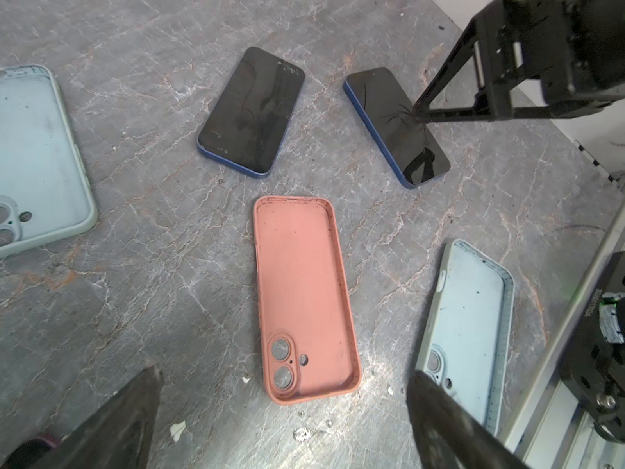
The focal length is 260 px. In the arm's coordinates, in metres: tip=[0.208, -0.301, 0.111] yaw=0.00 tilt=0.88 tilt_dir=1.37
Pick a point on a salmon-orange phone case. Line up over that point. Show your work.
Salmon-orange phone case: pixel (309, 347)
Where the gripper would land: (246, 365)
Error right in the image ≈ 0.048 m
Error up in the image ≈ 0.011 m
Image right, in the arm's axes = (cos(yaw), sin(yaw)) = (cos(0.00), sin(0.00)) = (1.000, 0.000)
Image up, in the arm's axes = (-sin(yaw), cos(yaw)) = (0.000, 1.000)
Move = error right × image right + error up × image up = 0.048 × (1.000, 0.000) + 0.011 × (0.000, 1.000) = (0.048, 0.011) m
New position = tip + move = (0.208, -0.301) + (0.048, 0.011) = (0.256, -0.290) m
Length of the move = √(0.048² + 0.011²) = 0.049 m
Lined up already (within 0.02 m)? 0.049 ≥ 0.02, so no
